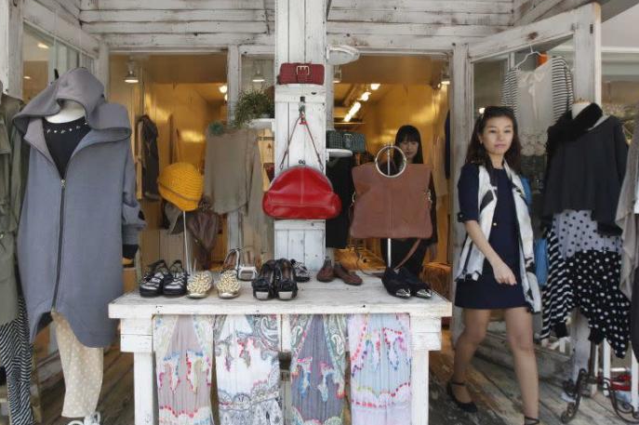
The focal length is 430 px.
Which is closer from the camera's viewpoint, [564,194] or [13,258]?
[13,258]

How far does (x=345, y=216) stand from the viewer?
354 cm

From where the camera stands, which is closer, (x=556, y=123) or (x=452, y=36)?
(x=556, y=123)

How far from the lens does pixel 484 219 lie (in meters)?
2.38

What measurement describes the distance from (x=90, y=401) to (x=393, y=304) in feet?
4.91

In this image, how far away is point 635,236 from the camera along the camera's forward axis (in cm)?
227

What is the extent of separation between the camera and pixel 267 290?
1.92 m

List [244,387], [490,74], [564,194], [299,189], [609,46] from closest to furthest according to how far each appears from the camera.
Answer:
[244,387] → [299,189] → [564,194] → [490,74] → [609,46]

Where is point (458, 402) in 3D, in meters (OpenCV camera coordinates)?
(0.89, 1.23, 2.84)

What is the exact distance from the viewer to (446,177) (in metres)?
4.17

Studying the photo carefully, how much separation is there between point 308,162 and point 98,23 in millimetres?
2608

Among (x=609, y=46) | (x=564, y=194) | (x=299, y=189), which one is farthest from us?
(x=609, y=46)

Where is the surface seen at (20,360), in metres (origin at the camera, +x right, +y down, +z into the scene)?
(-1.48, 0.73, 2.05)

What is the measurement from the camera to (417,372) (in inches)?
76.0

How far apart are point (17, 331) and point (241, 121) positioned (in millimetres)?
1998

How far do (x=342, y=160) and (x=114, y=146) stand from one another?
1865 millimetres

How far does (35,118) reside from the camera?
77.4 inches

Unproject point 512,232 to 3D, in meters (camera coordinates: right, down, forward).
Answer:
(1.06, 0.11, 2.43)

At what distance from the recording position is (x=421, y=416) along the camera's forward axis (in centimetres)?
193

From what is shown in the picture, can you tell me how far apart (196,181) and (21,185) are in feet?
5.08

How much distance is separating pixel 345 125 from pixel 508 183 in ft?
27.1

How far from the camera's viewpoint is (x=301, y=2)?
255 centimetres

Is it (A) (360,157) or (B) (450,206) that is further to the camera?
(A) (360,157)
